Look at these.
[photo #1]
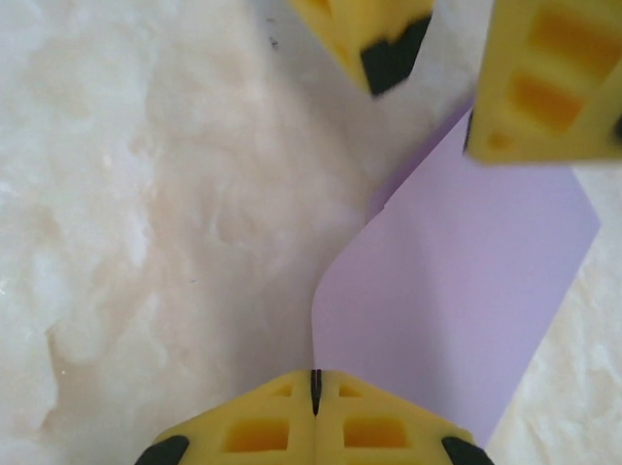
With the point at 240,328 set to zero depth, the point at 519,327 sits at 5.1 cm.
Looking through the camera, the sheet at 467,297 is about 16.5 cm away.
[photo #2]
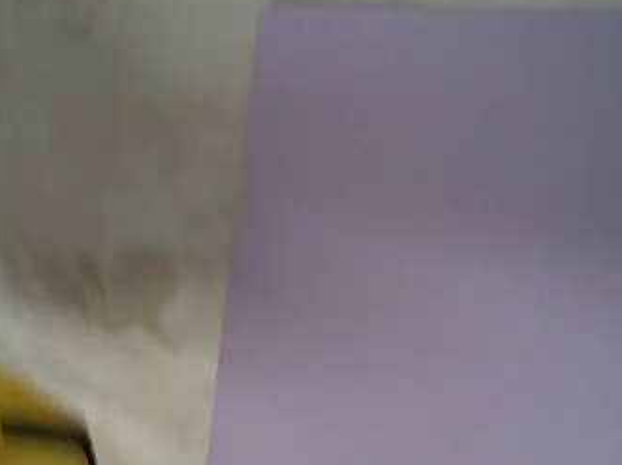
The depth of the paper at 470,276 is 15.6 cm.
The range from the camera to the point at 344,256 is 17.1 cm.
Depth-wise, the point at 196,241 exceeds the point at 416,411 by 3.1 cm.
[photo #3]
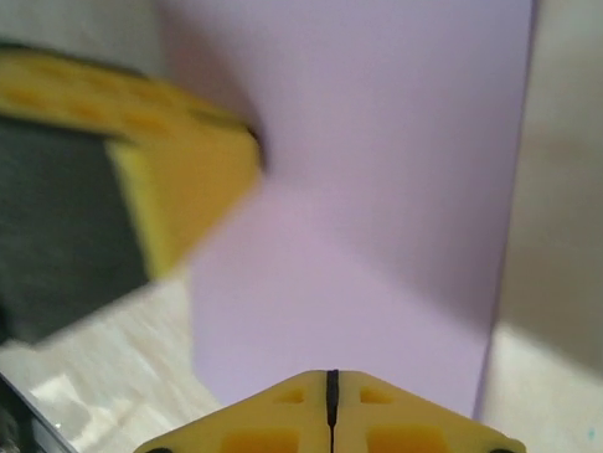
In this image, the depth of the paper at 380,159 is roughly 11.0 cm.
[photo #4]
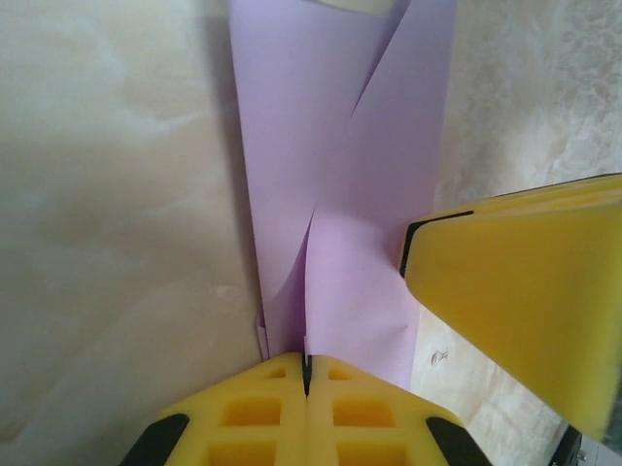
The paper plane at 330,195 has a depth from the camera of 9.3 cm.
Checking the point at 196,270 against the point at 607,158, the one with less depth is the point at 196,270.
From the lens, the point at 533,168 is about 19.8 cm away.
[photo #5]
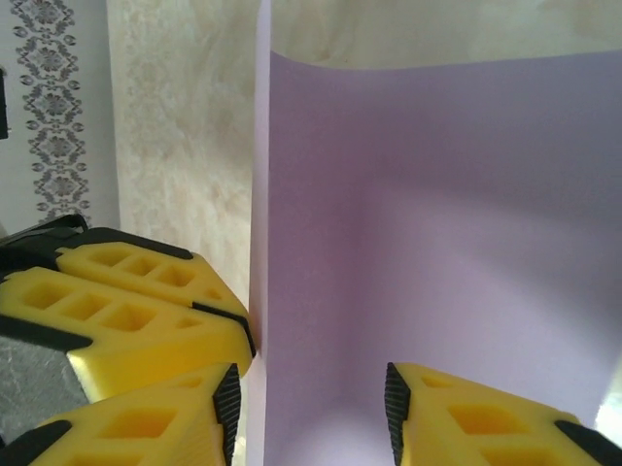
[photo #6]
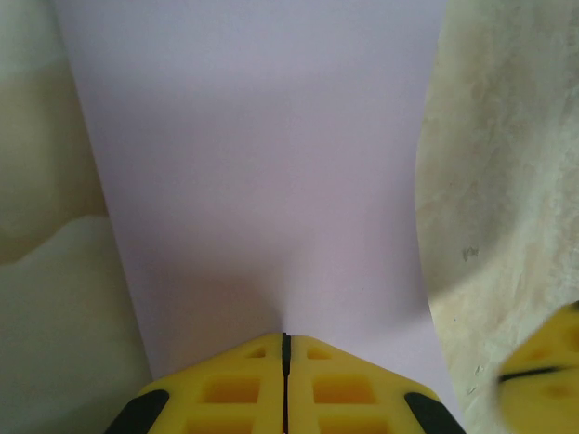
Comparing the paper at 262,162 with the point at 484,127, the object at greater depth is the point at 484,127.
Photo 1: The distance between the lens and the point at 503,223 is 18.4 cm.
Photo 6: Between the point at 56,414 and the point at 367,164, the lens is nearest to the point at 56,414.
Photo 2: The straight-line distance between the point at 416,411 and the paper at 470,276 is 3.2 cm.
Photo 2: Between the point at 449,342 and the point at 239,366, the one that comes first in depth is the point at 449,342.
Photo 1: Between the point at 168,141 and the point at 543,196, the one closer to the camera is the point at 168,141.
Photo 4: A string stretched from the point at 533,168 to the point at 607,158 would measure 19.7 cm.
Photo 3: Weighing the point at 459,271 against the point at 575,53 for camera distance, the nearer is the point at 575,53.
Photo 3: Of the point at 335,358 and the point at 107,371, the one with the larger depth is the point at 107,371.
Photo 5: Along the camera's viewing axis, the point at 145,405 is 7.0 cm out.
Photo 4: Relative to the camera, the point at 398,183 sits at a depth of 11.1 cm.
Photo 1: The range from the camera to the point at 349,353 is 13.7 cm.
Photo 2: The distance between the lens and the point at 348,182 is 17.0 cm.
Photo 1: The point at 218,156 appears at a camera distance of 13.4 cm.
